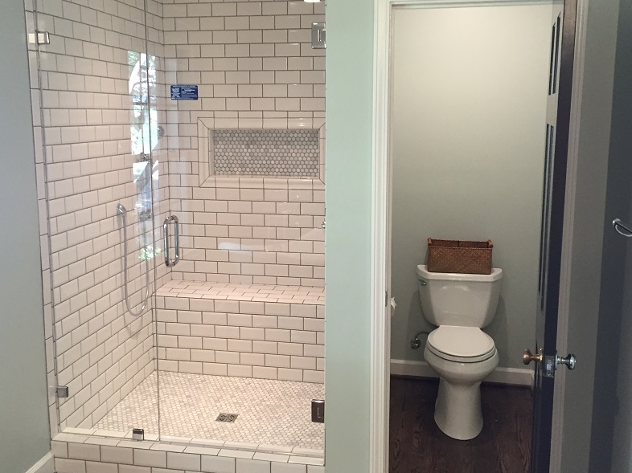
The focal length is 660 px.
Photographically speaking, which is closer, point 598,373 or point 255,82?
point 598,373

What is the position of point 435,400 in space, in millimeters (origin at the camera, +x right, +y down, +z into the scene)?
(693, 952, 3860)

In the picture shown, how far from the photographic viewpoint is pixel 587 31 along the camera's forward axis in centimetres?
232

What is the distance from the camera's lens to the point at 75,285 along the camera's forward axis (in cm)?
311

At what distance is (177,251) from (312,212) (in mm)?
836

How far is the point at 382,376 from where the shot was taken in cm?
266

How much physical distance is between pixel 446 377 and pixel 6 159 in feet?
7.55

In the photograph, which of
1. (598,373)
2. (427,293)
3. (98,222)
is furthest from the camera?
(427,293)

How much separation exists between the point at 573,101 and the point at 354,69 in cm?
79

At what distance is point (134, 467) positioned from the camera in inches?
117

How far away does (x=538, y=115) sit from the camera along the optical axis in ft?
12.3

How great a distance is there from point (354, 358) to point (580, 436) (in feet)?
3.00

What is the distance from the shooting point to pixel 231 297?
3.87 metres

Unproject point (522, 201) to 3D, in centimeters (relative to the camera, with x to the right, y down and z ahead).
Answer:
(120, -21, 383)

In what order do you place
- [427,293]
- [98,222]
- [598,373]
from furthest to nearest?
1. [427,293]
2. [98,222]
3. [598,373]

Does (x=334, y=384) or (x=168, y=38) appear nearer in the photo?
(x=334, y=384)

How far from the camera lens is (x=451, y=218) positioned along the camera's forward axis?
12.9 ft

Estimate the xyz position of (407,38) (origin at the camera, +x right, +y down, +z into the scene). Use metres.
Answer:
(0.53, -1.15, 3.80)

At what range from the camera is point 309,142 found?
3900 mm

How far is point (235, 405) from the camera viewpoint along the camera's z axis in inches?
139

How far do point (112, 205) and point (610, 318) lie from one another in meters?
2.34

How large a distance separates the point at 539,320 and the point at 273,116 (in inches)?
85.3
